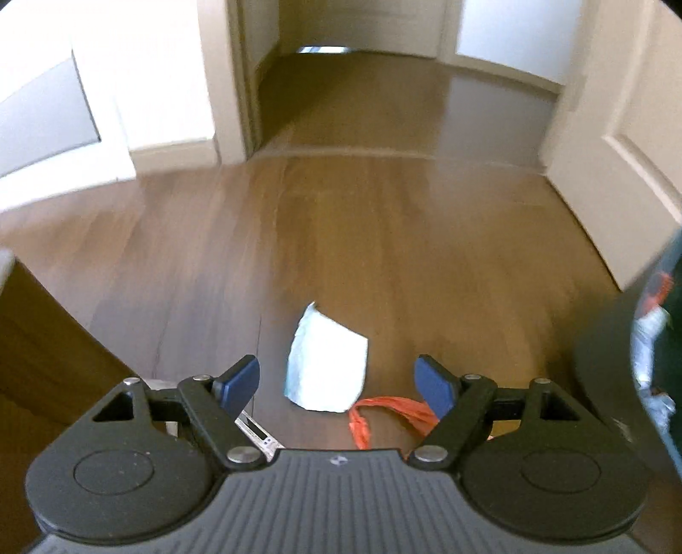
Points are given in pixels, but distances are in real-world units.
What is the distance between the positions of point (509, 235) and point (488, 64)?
1356 millimetres

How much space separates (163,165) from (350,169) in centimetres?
42.6

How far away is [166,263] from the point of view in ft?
1.467

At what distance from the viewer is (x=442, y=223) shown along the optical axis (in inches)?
19.42

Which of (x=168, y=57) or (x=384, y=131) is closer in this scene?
(x=168, y=57)

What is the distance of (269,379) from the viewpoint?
1.147 feet

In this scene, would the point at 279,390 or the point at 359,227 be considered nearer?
the point at 279,390

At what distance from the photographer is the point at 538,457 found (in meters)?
0.052

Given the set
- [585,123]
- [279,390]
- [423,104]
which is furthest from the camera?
[423,104]

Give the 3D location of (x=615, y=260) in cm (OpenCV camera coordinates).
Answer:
(51.3, -4.8, 43.3)

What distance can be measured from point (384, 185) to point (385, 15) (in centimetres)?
129.6

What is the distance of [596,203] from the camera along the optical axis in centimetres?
48.2

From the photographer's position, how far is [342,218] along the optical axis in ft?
1.625

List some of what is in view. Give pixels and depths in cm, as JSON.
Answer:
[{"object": "flat white paper", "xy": [326, 366], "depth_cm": 34.6}, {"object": "doorway", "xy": [341, 85], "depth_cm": 85.0}, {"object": "orange strip", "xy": [411, 410], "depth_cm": 30.4}, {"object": "thin white wrapper strip", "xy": [255, 430], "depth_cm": 31.4}]

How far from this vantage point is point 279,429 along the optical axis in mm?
317

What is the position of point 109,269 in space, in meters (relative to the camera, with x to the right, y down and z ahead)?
(-0.395, -0.029, 0.441)

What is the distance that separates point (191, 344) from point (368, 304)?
0.765ft

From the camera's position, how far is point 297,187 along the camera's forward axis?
0.541 metres
